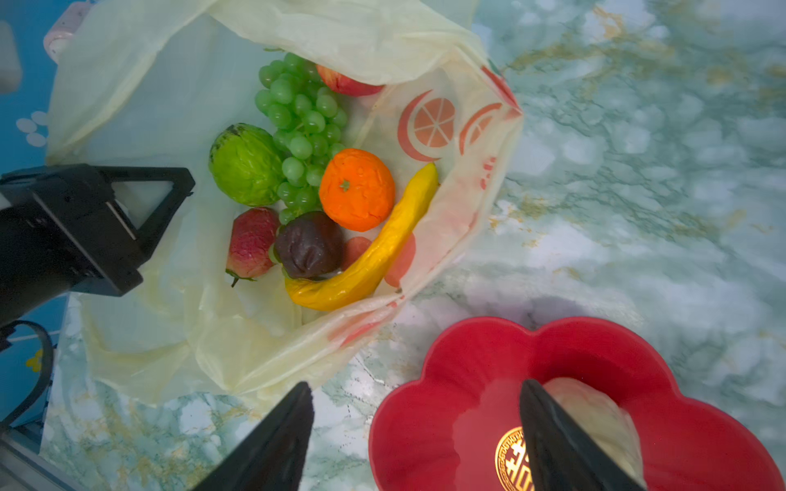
- If the column index for the gold emblem were accidentally copied from the orange at <358, 186>, would it be too large or too small, with columns numbered left to right?
- Too small.
- As the camera sees it, on which side, right or left, is the gold emblem free to be touched without a sideways swipe also catching the orange at <358, 186>?
- Right.
- With a gradient filter shading the upper part of the frame, which of the orange at <358, 186> or the gold emblem receives heavier shading?
- The orange.
